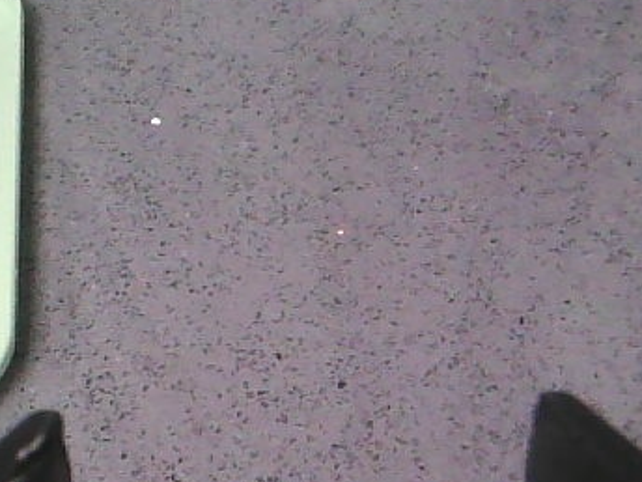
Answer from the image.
The range from the camera to pixel [120, 6] is 487 millimeters.
The photo places pixel [219, 184] at a depth of 407 millimeters.
Weighing pixel [476, 36] against pixel [575, 385] for camera distance, the nearer is pixel [575, 385].
Seen from the camera, pixel [36, 481] lies at a depth of 98 millimeters.
Pixel [629, 62] and pixel [626, 410] differ in depth, and the closer of them is pixel [626, 410].
The straight-line distance between pixel [629, 62] and pixel [626, 410] is 180 millimeters.
Taking depth into account, pixel [120, 6] and pixel [575, 385] are 306 millimeters apart.
